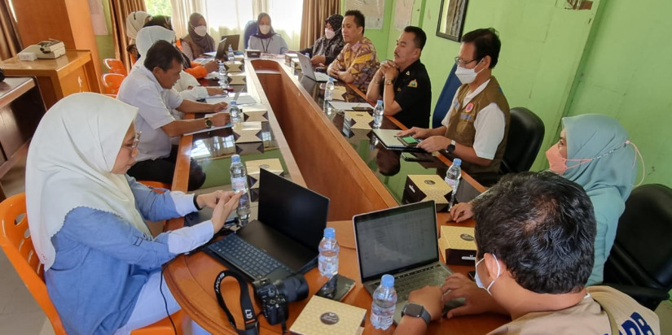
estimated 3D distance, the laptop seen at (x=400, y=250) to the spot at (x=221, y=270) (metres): 0.51
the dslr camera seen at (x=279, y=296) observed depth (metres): 1.04
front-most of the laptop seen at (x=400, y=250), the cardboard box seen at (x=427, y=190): laptop
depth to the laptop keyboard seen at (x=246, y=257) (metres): 1.23
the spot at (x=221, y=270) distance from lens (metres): 1.19
